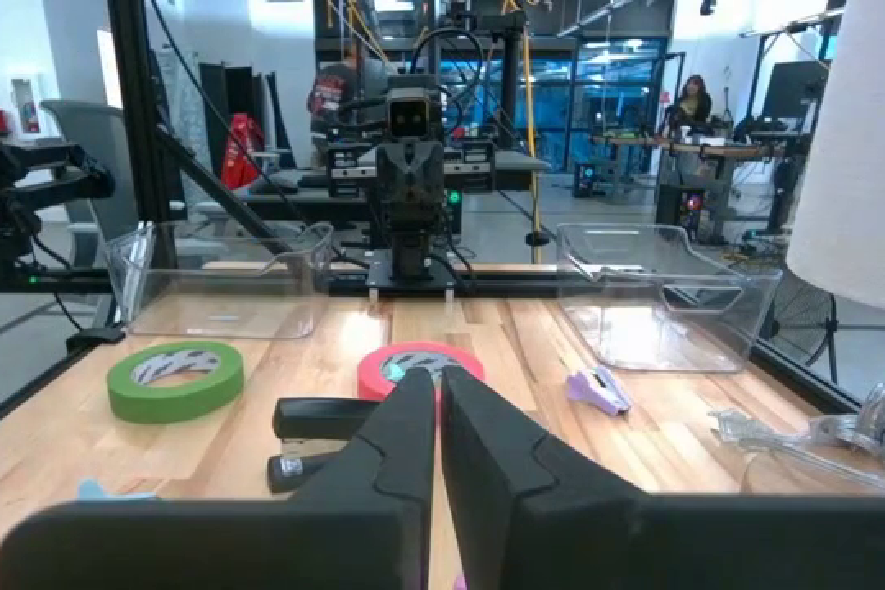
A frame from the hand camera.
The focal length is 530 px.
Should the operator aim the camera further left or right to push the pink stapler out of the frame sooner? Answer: left
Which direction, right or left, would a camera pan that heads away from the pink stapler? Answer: left
